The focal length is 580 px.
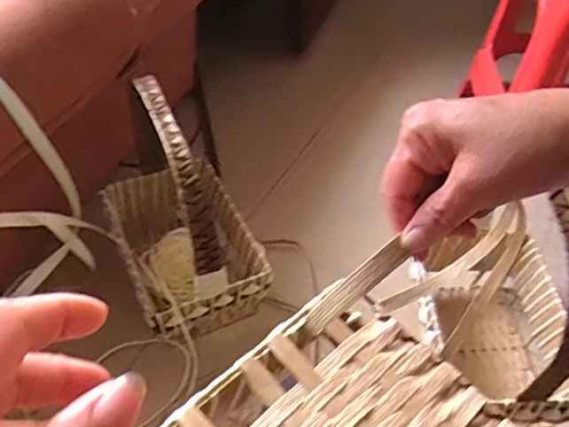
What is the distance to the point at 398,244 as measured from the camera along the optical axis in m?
0.33

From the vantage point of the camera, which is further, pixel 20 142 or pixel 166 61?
pixel 166 61

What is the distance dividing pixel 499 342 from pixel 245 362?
0.90 m

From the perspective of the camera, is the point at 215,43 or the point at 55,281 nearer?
the point at 55,281

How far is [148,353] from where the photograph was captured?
3.661 ft

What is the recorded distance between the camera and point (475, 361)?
112.2cm

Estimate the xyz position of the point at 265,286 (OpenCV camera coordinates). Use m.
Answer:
(-0.035, 0.135, 1.074)

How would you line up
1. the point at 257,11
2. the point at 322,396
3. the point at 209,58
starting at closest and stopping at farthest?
1. the point at 322,396
2. the point at 257,11
3. the point at 209,58

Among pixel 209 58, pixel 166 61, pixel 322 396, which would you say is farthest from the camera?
pixel 209 58

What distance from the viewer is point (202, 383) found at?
3.554 ft

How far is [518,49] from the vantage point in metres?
1.52

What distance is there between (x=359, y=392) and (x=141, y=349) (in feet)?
2.64

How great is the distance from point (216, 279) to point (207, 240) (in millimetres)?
138

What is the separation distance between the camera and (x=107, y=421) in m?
0.17

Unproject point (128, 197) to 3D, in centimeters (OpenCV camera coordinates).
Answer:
(-32.8, -3.3, 122.2)

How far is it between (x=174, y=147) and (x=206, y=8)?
3.979 feet

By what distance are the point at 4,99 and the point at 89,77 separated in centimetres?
25.8

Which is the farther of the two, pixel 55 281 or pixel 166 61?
pixel 166 61

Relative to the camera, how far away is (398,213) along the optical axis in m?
0.34

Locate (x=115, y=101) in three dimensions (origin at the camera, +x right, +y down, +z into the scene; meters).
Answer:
(-0.330, -0.219, 1.137)

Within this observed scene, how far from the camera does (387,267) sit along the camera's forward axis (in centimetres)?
33.2

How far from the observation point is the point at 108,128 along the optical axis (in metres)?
1.17

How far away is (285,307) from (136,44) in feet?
1.95
